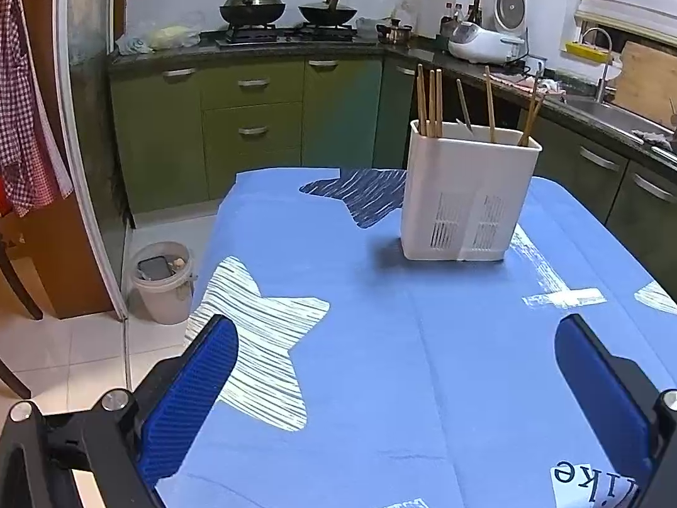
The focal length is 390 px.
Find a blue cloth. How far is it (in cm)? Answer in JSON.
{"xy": [399, 366], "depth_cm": 32.7}
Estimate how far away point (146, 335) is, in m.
1.072
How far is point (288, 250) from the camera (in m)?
0.458
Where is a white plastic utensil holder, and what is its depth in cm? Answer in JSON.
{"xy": [470, 196], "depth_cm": 42.6}
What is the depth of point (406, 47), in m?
1.854
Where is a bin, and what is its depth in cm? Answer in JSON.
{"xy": [163, 272], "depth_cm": 114.5}
